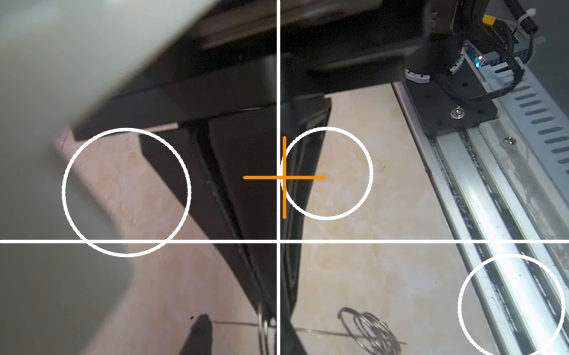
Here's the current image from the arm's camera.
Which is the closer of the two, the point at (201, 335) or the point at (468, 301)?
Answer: Weighing the point at (201, 335) against the point at (468, 301) for camera distance, the nearer is the point at (201, 335).
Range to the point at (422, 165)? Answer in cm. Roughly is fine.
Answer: The estimated depth of the point at (422, 165) from the camera is 36 cm.
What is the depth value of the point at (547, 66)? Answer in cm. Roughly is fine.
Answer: The distance between the camera and the point at (547, 66) comes out to 37 cm.
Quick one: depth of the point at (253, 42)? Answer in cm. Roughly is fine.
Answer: The depth of the point at (253, 42) is 7 cm.
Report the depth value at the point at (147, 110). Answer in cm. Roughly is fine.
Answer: The z-distance from the camera to the point at (147, 110) is 7 cm.
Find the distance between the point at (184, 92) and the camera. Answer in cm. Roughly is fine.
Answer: The depth at the point at (184, 92) is 7 cm.
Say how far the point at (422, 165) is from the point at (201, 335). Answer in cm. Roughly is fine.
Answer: The distance of the point at (422, 165) from the point at (201, 335) is about 33 cm.
